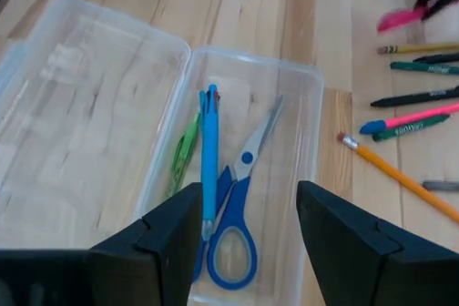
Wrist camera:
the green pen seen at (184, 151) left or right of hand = left
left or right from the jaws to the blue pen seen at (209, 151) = left
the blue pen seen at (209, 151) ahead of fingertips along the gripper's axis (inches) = 5.6
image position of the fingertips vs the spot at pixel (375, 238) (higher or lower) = higher
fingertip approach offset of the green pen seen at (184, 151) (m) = 0.152
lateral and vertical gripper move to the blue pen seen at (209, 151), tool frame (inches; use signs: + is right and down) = -1.0, 1.5
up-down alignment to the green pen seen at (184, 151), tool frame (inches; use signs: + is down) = 1.6
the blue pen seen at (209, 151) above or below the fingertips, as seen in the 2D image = above
